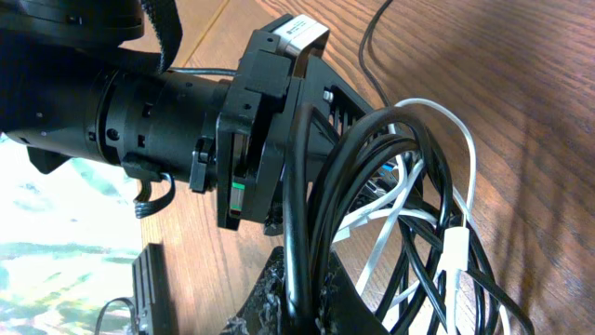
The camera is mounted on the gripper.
### In this image, which is closer: point column 19, row 102 or point column 37, row 279?
point column 19, row 102

### Of point column 142, row 194 and point column 210, row 213, is the latter farther from the camera? Return a boolean.
true

### Order point column 413, row 106 and point column 80, row 100 by distance to the camera: which is closest?
point column 80, row 100

### Depth estimate for point column 171, row 219, please. (Unit: centimeters)
50.1

### Tell me the distance between point column 80, row 100 and point column 142, row 194. (Unit: centimeters)
5.1

### So how far is point column 171, row 219 from point column 413, row 106 (centimeters)?
41.3

